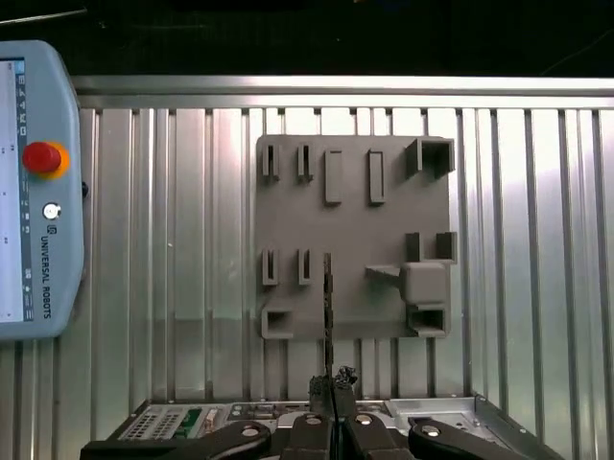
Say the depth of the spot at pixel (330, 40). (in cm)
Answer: 122.0 centimetres
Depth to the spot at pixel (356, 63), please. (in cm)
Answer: 121.7 centimetres
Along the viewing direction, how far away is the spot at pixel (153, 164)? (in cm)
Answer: 40.9 centimetres
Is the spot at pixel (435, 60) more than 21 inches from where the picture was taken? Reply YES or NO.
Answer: YES
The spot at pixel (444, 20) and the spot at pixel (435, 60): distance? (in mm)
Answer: 143 millimetres
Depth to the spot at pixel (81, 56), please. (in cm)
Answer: 117.4 centimetres
